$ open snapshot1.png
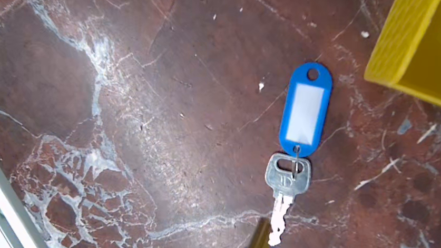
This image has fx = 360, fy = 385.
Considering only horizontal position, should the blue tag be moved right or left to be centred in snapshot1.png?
Left

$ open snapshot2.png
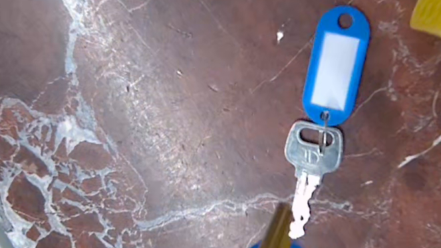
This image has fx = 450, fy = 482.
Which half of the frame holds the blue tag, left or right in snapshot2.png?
Right

